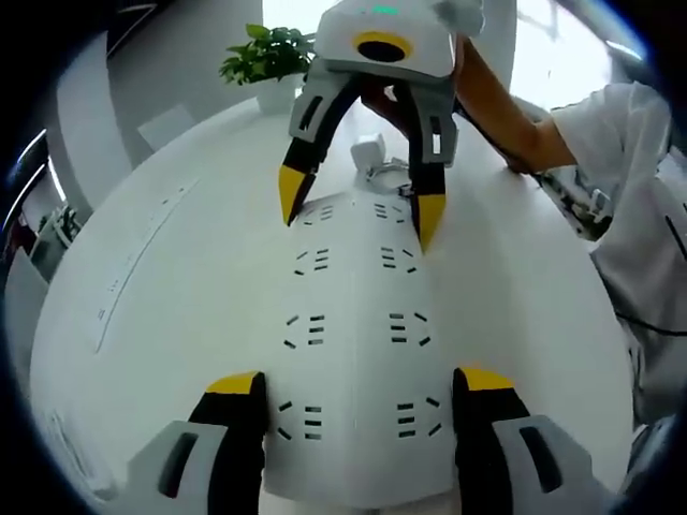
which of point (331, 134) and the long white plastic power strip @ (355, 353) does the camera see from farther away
point (331, 134)
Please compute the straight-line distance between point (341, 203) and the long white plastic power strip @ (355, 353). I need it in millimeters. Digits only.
113
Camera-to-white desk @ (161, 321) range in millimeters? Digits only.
138
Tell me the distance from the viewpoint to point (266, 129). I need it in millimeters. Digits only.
434
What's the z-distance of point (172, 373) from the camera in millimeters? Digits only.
112
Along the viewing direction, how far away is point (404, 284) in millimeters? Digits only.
120
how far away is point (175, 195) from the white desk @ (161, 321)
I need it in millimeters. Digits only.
241
